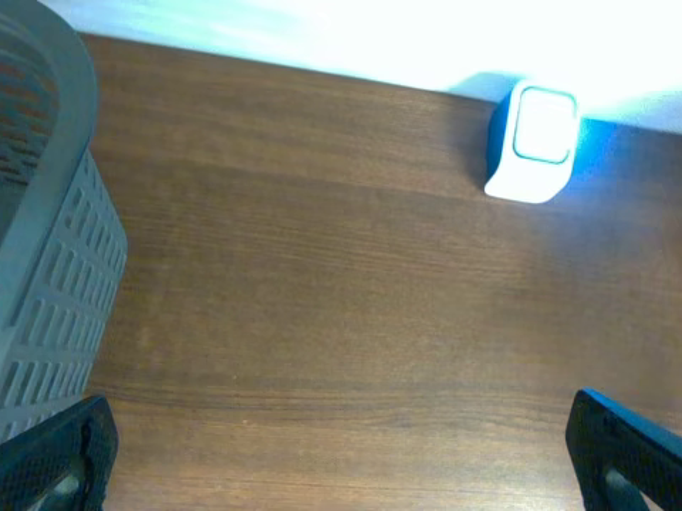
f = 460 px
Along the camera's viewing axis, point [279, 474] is 47 centimetres out.
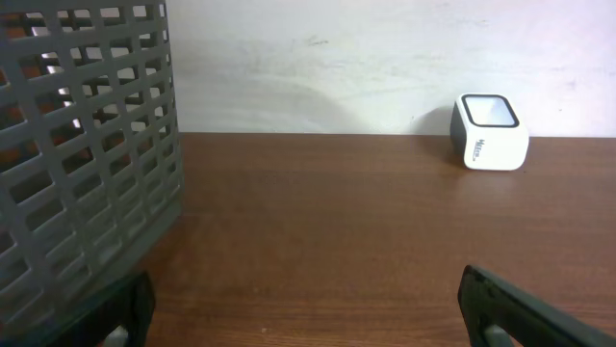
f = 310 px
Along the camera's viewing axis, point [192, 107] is 64 centimetres out.
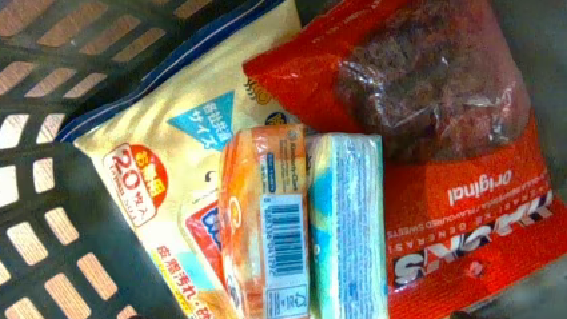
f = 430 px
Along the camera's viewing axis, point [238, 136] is 16 centimetres out.
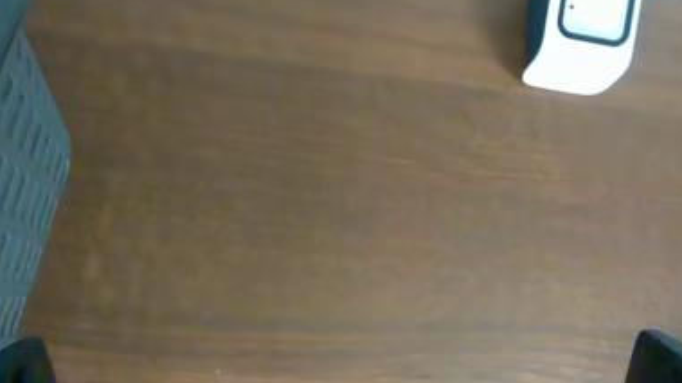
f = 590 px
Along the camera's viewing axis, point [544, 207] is 56 centimetres out.
